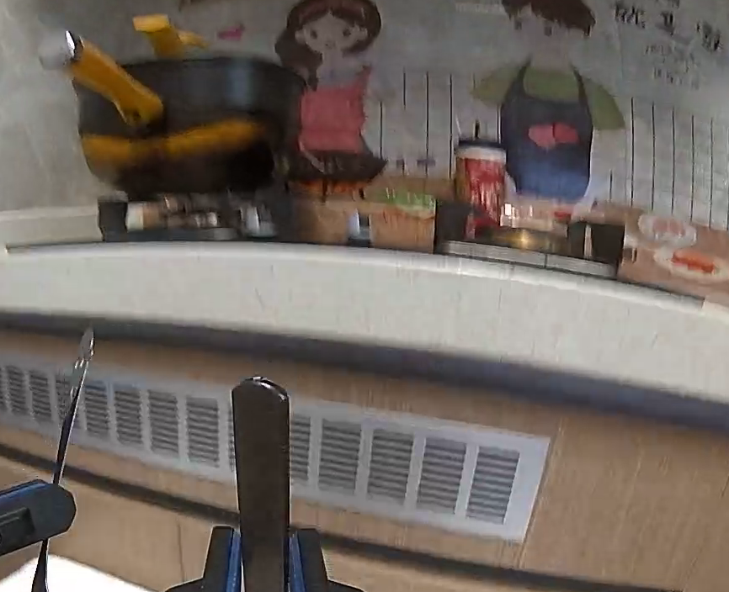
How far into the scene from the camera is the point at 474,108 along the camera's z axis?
0.84 meters

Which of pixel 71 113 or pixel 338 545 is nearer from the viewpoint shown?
pixel 338 545

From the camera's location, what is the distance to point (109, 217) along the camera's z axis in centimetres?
62.2

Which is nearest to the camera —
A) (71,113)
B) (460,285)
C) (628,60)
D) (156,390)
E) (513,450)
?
(460,285)

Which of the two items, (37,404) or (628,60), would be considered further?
(628,60)

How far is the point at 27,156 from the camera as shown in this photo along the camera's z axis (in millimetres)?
746

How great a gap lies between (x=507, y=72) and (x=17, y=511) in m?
0.91

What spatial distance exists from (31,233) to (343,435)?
0.71 meters

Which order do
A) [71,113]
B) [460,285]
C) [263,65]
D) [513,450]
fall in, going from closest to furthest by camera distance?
[460,285] < [513,450] < [263,65] < [71,113]

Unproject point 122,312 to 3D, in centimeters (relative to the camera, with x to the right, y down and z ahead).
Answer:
(-17.9, 0.8, 35.8)

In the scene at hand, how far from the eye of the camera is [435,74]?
0.85 metres

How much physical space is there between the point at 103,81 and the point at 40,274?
19.2cm

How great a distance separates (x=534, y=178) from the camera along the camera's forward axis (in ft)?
2.74

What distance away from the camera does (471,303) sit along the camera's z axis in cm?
30.3

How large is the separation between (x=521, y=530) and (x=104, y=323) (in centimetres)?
36.7

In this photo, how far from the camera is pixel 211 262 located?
336 mm

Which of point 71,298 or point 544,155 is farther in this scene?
point 544,155

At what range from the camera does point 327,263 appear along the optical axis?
32.0 cm

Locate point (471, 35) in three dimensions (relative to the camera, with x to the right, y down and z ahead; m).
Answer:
(0.205, -0.466, 0.827)

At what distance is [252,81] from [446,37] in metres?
0.44

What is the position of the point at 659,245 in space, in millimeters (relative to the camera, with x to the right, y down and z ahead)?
(513, -113, 796)

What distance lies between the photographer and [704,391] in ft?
0.90

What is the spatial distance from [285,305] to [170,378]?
128mm
